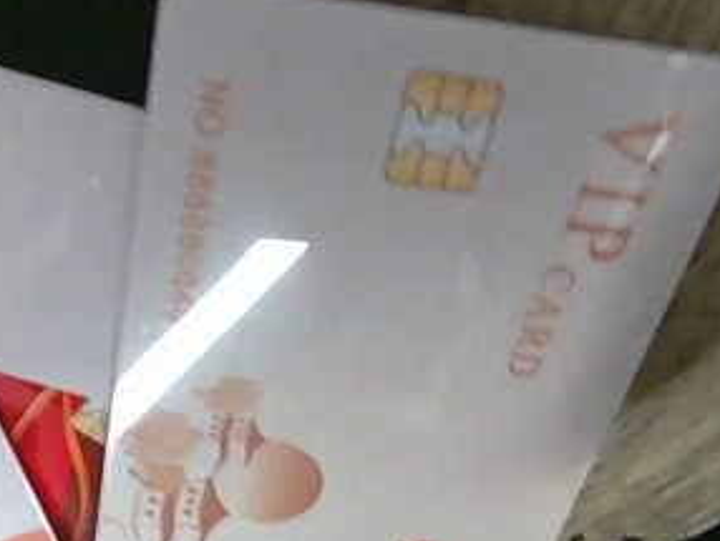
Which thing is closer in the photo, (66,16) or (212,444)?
(66,16)

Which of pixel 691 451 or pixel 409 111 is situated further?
pixel 691 451

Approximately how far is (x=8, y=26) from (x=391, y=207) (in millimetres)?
40

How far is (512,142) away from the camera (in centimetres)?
9.4

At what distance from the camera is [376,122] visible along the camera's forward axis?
0.092m

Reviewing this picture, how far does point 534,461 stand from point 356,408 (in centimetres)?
2.2

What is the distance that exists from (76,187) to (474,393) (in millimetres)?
48

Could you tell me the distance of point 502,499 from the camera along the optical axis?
0.118 meters

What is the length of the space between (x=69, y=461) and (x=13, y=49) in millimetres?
52

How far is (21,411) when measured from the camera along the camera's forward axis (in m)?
0.109

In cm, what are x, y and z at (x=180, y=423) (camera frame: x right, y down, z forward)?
(-2.0, 1.7, 11.0)

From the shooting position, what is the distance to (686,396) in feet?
0.374

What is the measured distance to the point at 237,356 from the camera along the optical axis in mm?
106

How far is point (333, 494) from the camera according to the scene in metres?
0.117

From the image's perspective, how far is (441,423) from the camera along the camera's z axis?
0.368ft

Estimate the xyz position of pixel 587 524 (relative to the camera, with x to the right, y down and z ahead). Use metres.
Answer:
(0.027, 0.030, 0.125)

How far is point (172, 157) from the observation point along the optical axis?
0.093 m

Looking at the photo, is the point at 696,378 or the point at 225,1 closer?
the point at 225,1

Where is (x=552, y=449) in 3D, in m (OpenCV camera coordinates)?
(0.021, 0.020, 0.115)

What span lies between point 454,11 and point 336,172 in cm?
1.8

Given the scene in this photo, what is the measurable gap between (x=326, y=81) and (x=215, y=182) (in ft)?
0.048
